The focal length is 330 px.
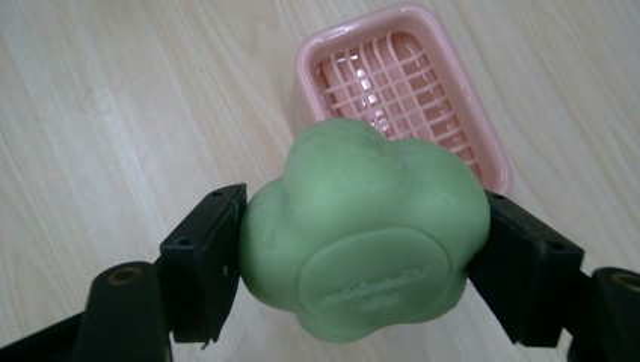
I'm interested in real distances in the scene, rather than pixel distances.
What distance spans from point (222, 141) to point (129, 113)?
0.193 ft

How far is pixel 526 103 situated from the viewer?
0.207 m

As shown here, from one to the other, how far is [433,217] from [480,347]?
165mm

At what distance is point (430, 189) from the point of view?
0.231 ft

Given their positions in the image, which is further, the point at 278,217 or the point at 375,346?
the point at 375,346

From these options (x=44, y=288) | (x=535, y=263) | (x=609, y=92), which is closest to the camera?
(x=535, y=263)

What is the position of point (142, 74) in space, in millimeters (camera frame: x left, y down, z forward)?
(108, -65, 200)

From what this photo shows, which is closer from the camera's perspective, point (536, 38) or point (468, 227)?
point (468, 227)

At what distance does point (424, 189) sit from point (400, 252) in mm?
15

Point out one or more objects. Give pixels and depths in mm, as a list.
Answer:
- green soap (364, 239): 68 mm
- pink soap dish (411, 83): 188 mm

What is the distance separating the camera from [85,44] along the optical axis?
20.1cm

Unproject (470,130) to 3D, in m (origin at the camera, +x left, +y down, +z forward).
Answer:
(-0.082, -0.027, 0.177)

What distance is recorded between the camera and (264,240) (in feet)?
0.242

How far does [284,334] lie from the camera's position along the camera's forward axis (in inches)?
7.32

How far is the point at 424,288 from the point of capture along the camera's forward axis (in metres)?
0.078

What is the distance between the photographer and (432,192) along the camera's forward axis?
70 mm

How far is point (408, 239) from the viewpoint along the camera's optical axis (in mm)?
70

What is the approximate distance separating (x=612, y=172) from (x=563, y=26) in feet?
0.326
